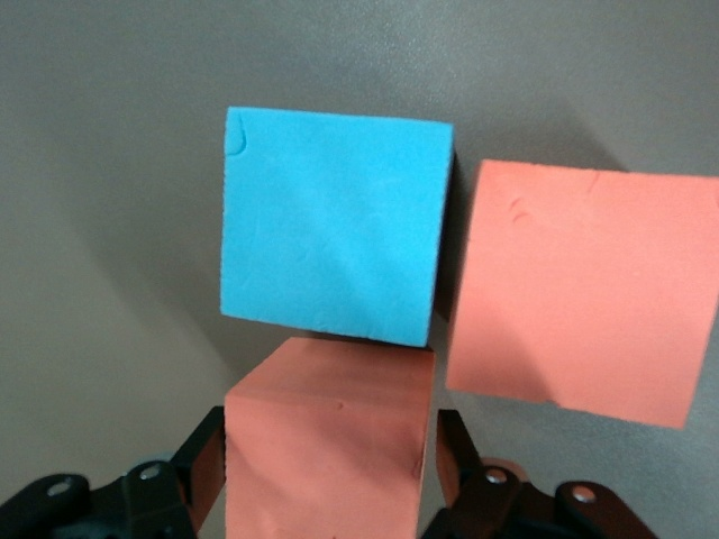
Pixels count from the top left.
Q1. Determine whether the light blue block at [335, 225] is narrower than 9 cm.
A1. Yes

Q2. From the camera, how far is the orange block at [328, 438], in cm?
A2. 12.6 cm

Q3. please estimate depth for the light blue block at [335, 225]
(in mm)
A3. 116 mm

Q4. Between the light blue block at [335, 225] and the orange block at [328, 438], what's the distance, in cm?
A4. 6.2 cm

